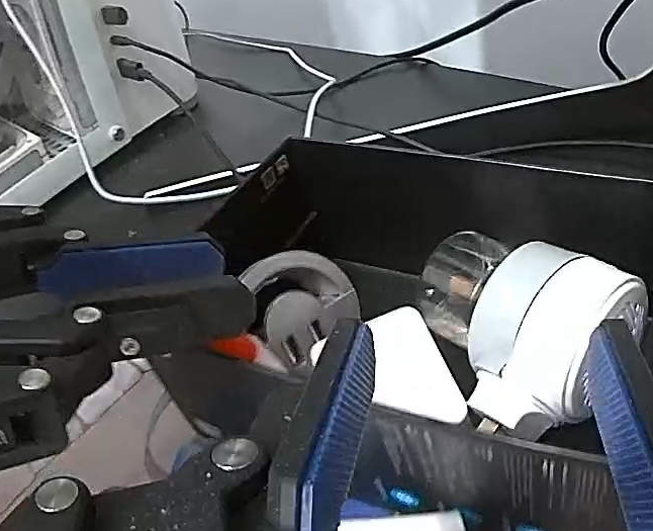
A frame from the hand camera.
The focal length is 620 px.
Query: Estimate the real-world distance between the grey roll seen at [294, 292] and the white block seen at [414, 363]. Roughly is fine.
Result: about 5 centimeters
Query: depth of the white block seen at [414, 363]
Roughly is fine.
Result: about 22 centimeters
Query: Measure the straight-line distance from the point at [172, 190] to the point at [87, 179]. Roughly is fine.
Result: about 11 centimeters
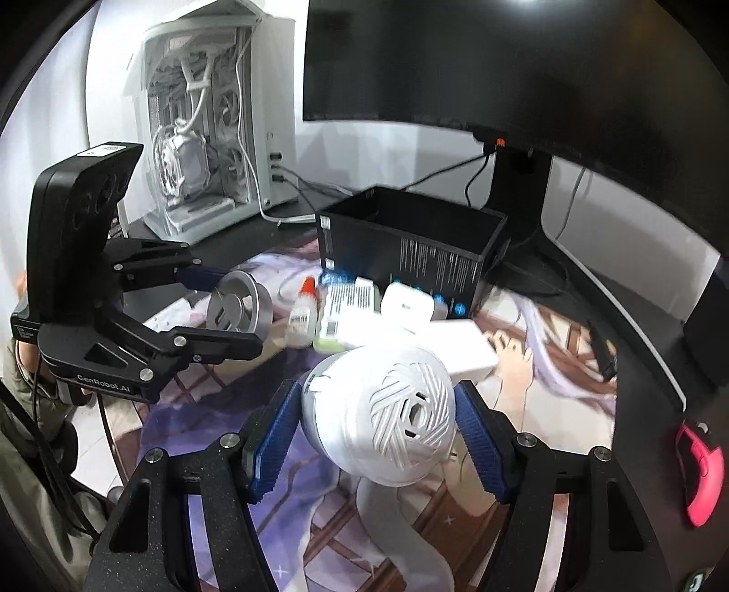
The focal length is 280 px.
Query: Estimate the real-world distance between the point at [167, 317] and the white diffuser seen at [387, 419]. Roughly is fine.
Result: about 29 centimeters
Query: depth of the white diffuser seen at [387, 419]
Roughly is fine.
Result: about 9 centimeters
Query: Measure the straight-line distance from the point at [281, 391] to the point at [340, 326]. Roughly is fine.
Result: about 12 centimeters
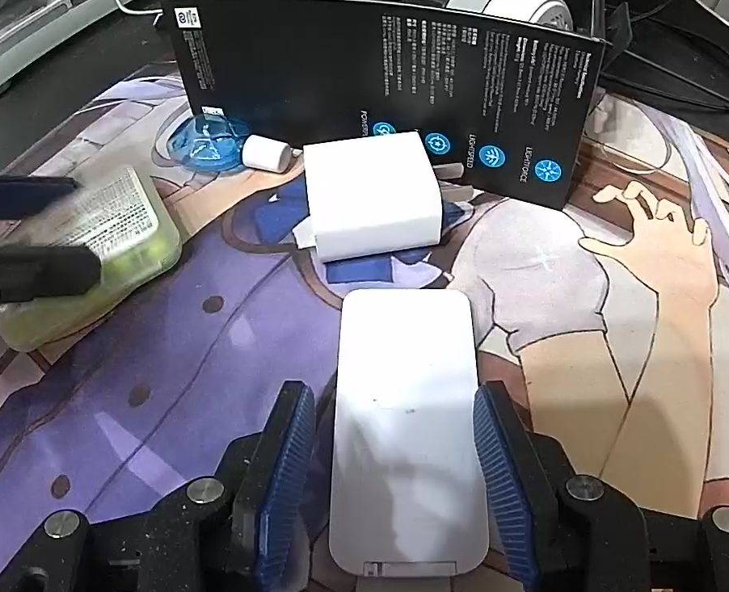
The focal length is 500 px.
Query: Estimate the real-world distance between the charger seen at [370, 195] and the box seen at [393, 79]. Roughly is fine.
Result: about 5 centimeters
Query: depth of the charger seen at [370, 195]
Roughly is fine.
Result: about 15 centimeters
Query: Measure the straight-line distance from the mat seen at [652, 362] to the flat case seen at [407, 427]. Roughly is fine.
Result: about 8 centimeters
